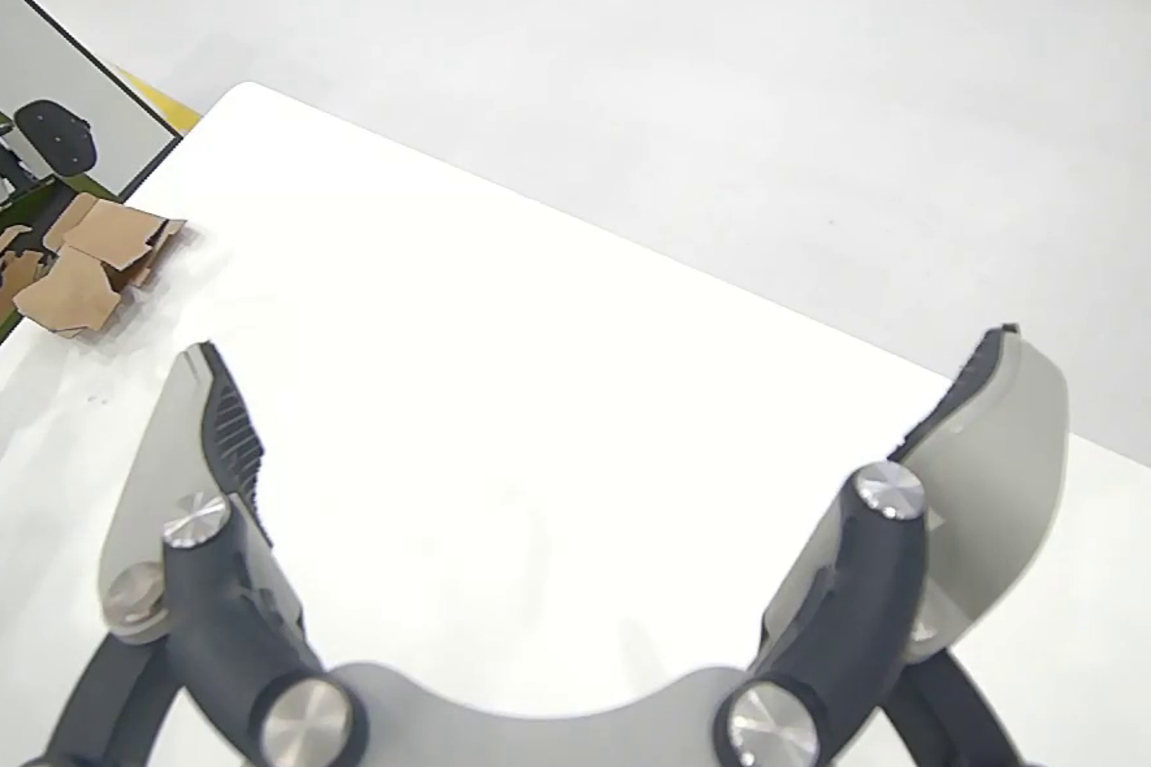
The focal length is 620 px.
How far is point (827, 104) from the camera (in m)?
1.213
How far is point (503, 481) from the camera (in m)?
0.380
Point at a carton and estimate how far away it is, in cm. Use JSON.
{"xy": [96, 271], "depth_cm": 59.3}
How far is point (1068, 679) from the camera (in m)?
0.243
